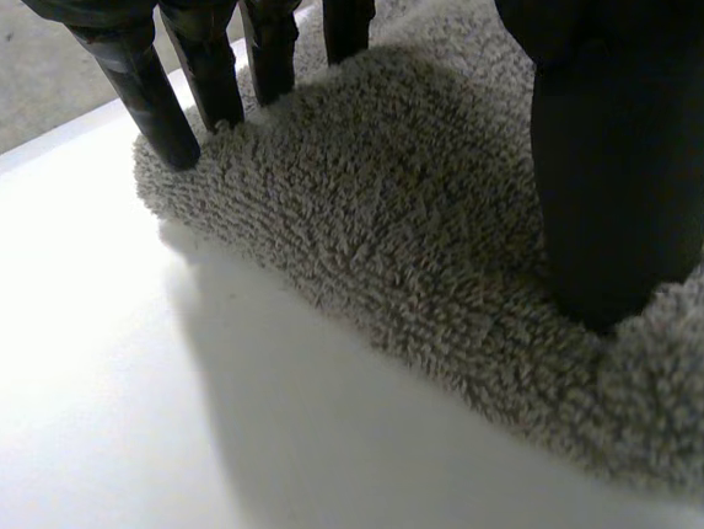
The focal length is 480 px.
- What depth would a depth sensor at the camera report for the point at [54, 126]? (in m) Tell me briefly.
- 0.599 m from the camera.
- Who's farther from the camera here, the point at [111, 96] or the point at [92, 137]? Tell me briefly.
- The point at [111, 96], I'd say.
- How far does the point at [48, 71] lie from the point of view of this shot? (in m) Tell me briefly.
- Close to 0.579 m.
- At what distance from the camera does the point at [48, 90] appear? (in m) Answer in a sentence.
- I'd estimate 0.586 m.
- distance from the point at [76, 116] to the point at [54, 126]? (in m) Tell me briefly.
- Roughly 0.028 m.
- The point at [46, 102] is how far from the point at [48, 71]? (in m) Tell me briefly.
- roughly 0.035 m
